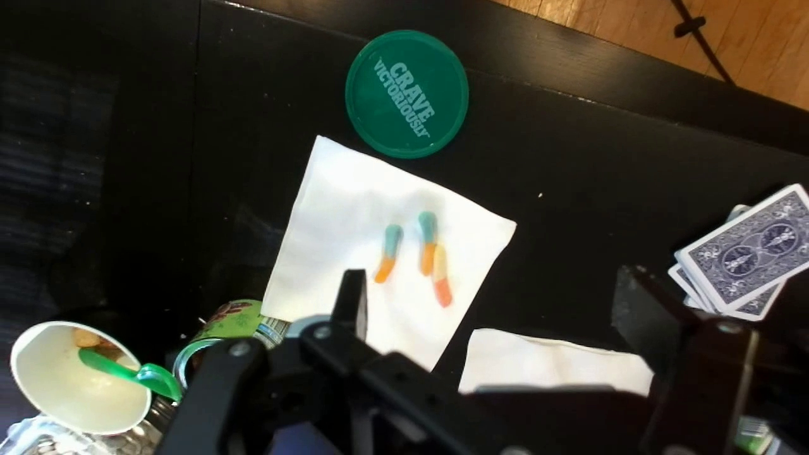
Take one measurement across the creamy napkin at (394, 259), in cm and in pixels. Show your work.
Physical span ≈ 16.7 cm
Opposite edges: (289, 224), (479, 288)
Span in the image = √((479 - 289)² + (288 - 224)²) = 200 px
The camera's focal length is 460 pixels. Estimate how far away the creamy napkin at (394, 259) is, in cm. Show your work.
Distance = focal length × physical span / span in the image = 460 × 16.7 / 200 = 38.4 cm
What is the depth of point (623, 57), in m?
0.319
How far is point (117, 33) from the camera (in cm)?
34.2
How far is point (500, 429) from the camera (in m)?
0.074
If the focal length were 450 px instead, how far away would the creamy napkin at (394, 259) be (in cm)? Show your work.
Distance = focal length × physical span / span in the image = 450 × 16.7 / 200 = 37.6 cm
